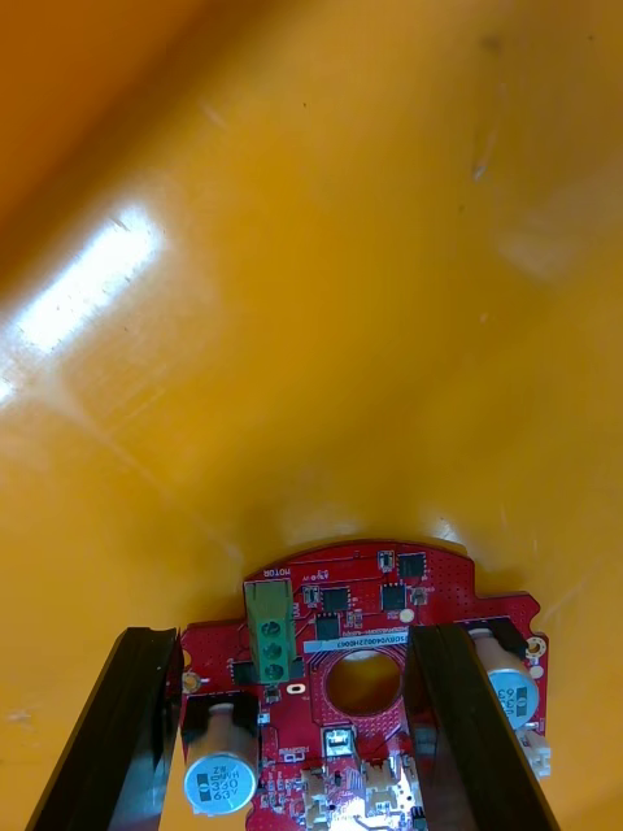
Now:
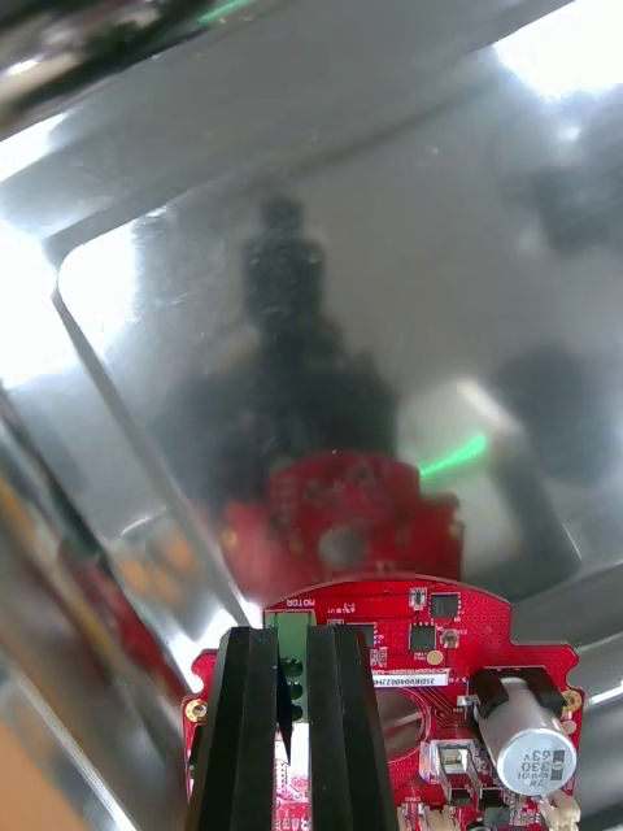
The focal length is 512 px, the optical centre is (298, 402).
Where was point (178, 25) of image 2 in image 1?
out of view
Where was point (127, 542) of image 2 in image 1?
out of view
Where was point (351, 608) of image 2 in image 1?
moved
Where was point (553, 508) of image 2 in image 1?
out of view
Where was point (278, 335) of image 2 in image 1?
out of view
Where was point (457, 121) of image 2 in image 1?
out of view
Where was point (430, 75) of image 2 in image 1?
out of view
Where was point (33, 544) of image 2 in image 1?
out of view
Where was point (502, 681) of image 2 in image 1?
moved
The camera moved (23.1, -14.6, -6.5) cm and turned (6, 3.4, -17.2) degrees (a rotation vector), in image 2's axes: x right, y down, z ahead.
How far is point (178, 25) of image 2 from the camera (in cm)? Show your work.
In image 1: out of view, so can't triangulate
Depth by eye ≈ 11.1 cm
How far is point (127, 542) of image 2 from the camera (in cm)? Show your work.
In image 1: out of view, so can't triangulate
Depth by eye ≈ 14.4 cm
